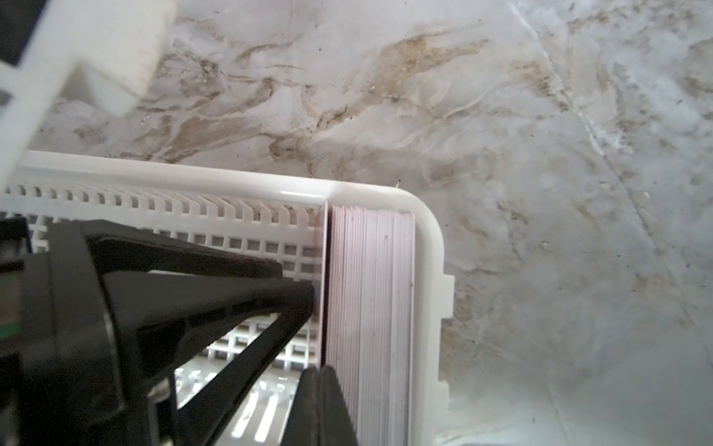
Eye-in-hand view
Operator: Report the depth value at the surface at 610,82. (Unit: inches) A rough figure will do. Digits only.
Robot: 7
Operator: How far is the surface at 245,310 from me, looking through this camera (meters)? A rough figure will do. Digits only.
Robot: 0.10
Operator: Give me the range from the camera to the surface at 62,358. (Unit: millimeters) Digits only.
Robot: 52
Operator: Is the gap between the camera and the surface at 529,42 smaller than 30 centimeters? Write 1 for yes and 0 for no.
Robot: 1
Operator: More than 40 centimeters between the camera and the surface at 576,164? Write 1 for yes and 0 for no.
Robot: 0
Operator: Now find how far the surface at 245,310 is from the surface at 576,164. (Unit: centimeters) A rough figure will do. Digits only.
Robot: 17
